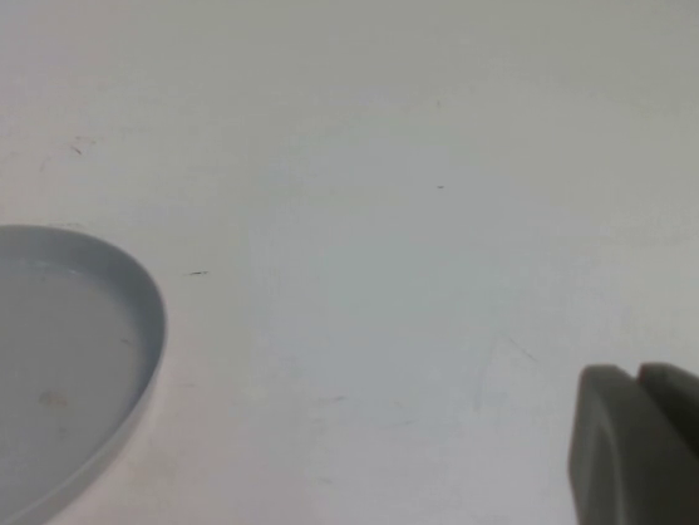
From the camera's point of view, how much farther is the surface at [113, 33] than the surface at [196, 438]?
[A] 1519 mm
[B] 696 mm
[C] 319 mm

C

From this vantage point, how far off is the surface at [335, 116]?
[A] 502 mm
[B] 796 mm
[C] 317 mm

A

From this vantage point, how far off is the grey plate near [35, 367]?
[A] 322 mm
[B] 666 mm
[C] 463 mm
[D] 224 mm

A

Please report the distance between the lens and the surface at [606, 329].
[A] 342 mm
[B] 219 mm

A

